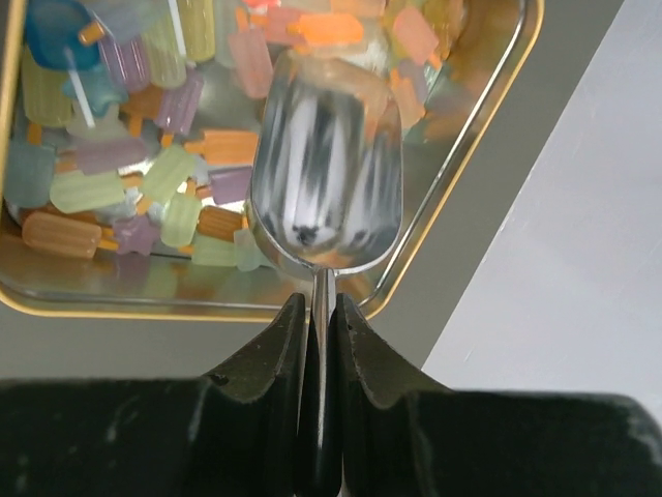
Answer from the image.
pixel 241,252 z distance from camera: 0.223 meters
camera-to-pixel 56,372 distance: 0.218 meters
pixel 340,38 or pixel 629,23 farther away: Pixel 629,23
